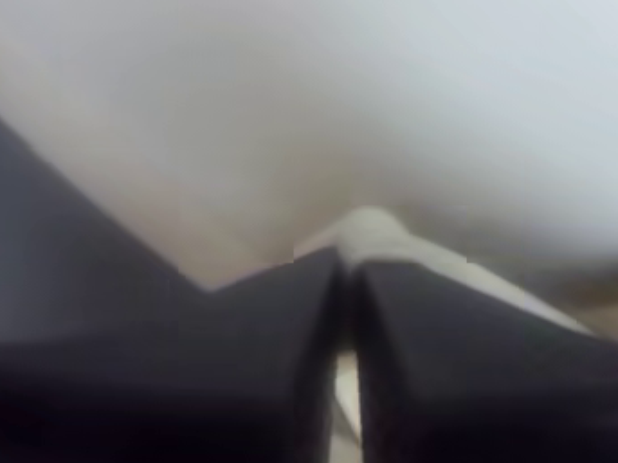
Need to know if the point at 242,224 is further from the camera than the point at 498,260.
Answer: Yes
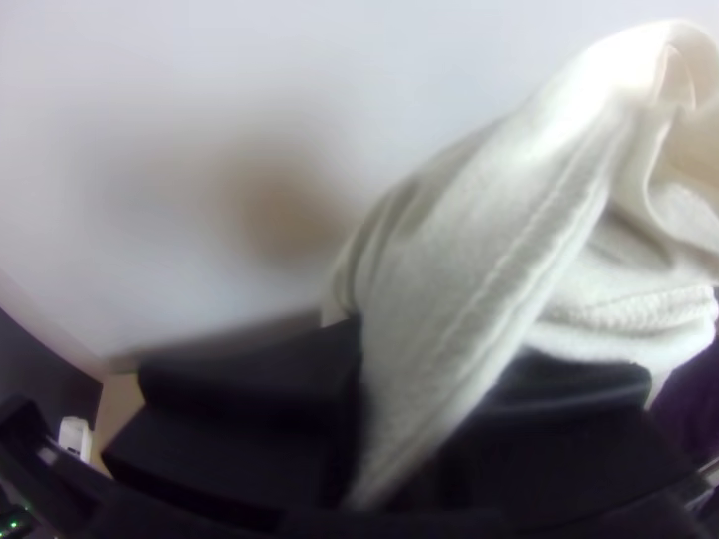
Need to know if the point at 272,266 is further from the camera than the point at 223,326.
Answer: No
